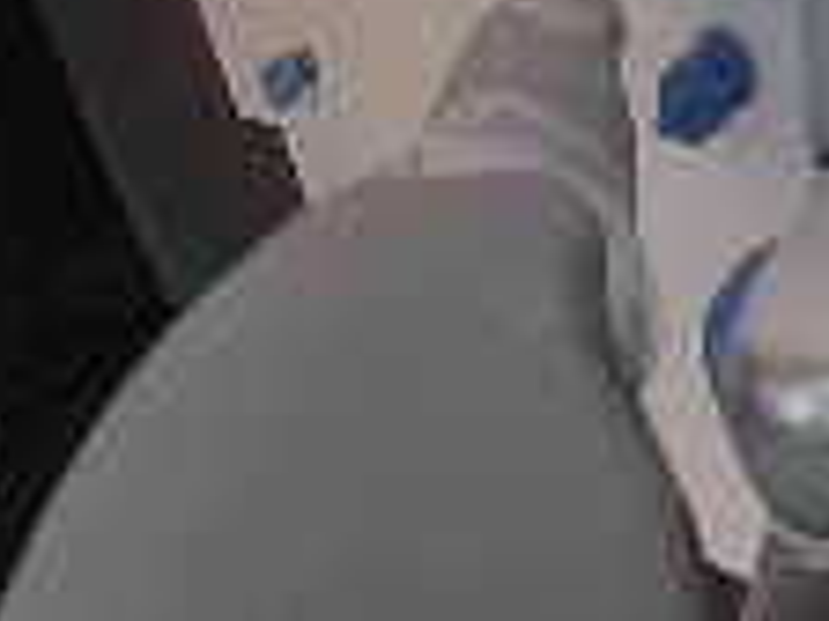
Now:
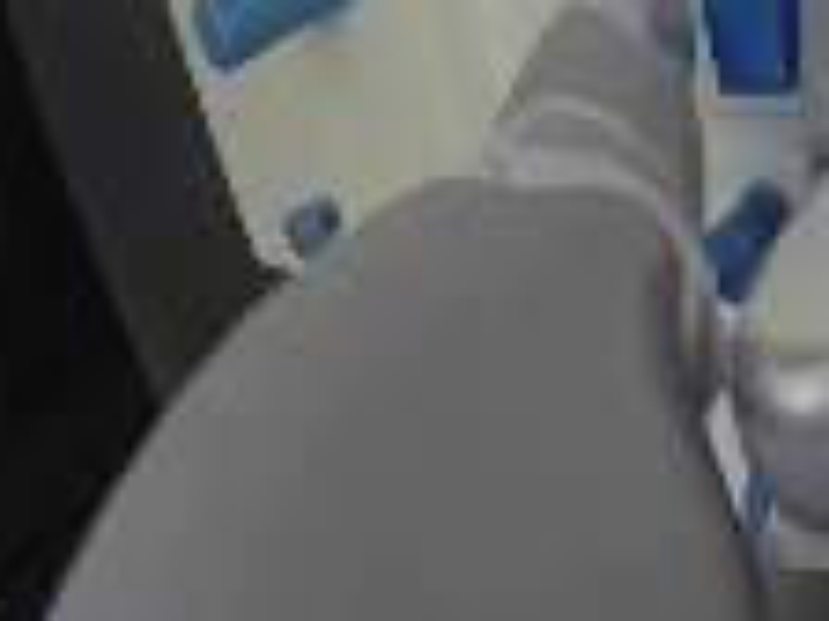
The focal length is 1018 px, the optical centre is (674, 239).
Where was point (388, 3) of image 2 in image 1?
out of view
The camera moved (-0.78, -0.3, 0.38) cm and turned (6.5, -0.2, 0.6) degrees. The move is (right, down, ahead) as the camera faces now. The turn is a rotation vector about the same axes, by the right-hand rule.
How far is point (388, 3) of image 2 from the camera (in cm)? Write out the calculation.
Same point in image 1: out of view, so can't triangulate
Estimated depth ≈ 21.5 cm
